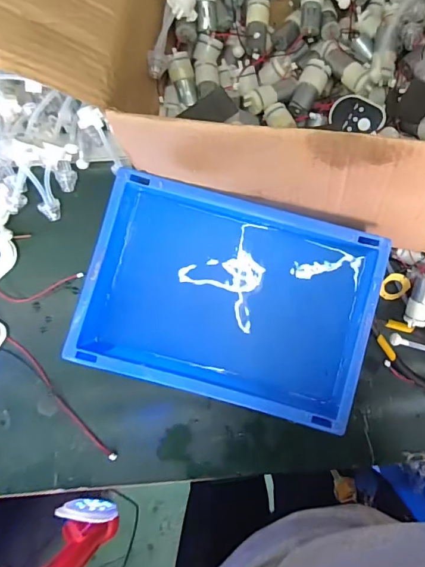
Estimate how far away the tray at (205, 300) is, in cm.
48.9
